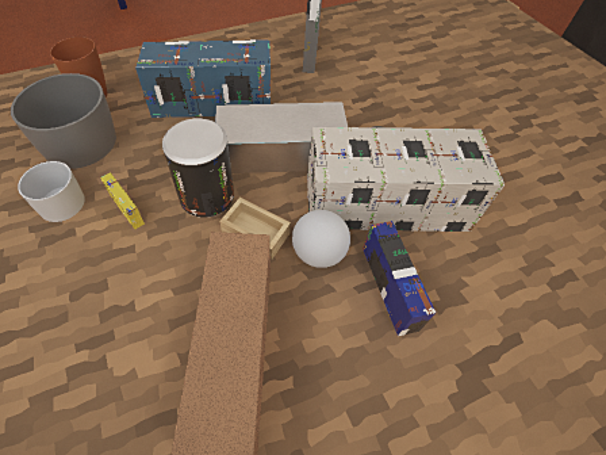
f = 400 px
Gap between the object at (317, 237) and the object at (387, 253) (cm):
2.2
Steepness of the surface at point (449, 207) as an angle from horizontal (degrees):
90
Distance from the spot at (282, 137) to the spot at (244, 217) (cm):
11.6
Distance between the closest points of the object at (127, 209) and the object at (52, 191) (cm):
3.2
